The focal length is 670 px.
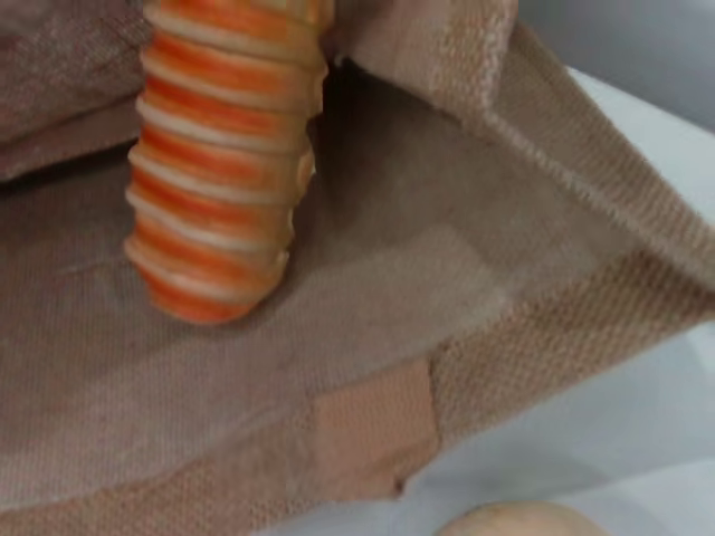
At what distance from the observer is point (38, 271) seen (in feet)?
0.94

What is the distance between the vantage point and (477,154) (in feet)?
0.81

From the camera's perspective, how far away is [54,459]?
0.24 metres

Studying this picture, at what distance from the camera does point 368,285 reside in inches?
9.47

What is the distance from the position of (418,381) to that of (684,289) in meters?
0.08

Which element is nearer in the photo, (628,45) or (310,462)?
(310,462)

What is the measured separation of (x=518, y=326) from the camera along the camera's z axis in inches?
7.64

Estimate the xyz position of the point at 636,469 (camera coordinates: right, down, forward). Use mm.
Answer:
(88, 65, 221)

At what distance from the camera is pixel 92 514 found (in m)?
0.23

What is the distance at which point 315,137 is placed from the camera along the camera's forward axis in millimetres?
301

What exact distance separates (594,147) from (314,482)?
0.14 metres

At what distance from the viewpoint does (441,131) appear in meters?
0.26

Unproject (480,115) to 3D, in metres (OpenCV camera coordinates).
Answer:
(0.023, -0.030, 0.132)

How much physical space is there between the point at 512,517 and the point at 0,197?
0.26m

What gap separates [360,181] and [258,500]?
128mm

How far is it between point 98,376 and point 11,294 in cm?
6.2

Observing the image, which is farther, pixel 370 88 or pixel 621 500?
pixel 370 88

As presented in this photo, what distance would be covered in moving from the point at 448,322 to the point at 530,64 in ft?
0.42

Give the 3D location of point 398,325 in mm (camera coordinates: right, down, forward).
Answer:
(11, 18, 222)

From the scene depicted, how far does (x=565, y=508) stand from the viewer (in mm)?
217
